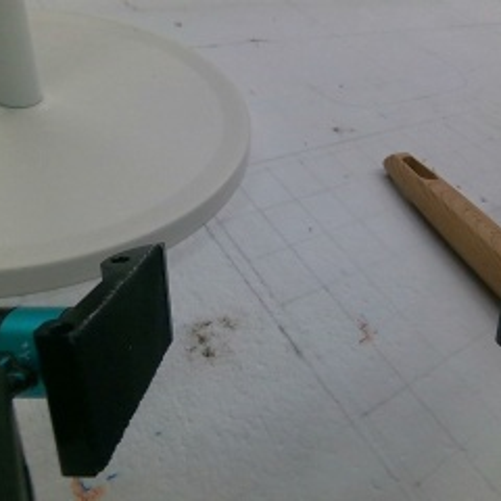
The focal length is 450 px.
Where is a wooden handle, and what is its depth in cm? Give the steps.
Position in the image: (479, 239)
Endpoints: (438, 233), (468, 203)
Size in pixels = √((468 - 438)² + (233 - 203)²) = 42 px
True size ≈ 1.9 cm
Depth = focal length × true size / size in pixels = 450 × 1.9 / 42 = 20.4 cm
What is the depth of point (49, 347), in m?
0.06
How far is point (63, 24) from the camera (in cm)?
26.3
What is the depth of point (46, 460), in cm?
11.5
